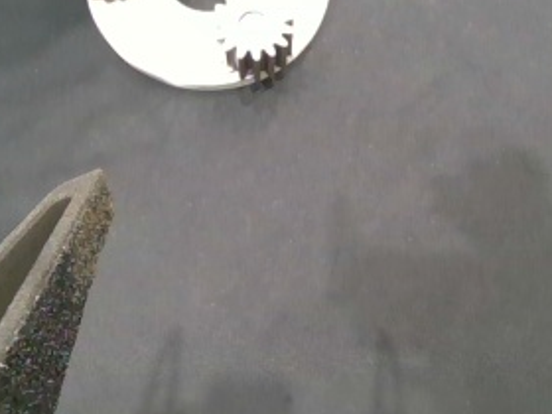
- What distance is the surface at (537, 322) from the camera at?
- roughly 32.5 centimetres
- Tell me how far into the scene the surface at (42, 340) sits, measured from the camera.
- roughly 9.2 centimetres
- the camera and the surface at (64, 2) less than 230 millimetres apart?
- no
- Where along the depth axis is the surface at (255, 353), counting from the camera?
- roughly 32.0 centimetres
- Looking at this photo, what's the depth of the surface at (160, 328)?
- roughly 32.2 centimetres
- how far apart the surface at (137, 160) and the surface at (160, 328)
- roughly 8.9 centimetres
